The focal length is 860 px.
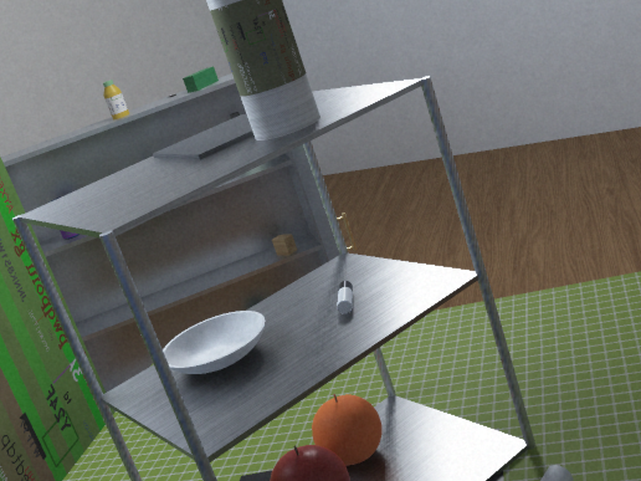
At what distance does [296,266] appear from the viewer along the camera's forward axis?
2.887 metres

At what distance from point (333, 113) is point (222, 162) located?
11.0cm

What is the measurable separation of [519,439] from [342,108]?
0.392 m

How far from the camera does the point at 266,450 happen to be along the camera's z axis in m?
1.028

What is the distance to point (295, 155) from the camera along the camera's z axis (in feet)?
8.366

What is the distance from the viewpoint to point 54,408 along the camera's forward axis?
51.62 inches

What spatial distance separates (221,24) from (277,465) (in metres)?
0.429

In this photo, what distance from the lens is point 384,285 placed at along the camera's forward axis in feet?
2.819

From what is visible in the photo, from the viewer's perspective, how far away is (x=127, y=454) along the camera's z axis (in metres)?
0.844

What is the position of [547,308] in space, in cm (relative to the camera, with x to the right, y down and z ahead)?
(29.8, 9.0, 113.6)

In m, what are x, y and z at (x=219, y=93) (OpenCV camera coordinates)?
(-0.320, -0.463, 2.688)

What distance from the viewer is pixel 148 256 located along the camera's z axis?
276.8cm

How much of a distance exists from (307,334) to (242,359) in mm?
65

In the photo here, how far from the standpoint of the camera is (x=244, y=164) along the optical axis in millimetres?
659

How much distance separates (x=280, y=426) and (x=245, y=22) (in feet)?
1.835

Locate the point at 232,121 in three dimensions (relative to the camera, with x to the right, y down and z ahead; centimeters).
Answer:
(-8.8, -11.9, 85.0)

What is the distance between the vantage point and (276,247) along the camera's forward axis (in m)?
2.741
